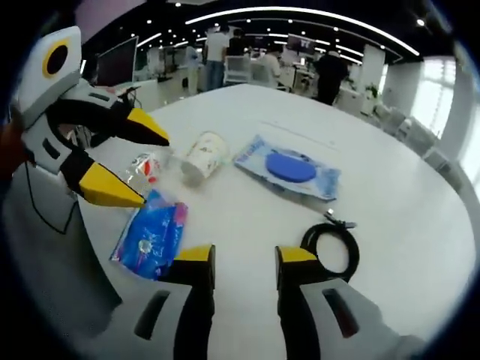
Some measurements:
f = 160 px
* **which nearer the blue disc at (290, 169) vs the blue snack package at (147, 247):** the blue snack package
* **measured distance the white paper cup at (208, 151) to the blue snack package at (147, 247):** 18.4 cm
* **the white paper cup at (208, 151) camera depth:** 27.0 cm
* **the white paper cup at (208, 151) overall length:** 9.8 cm
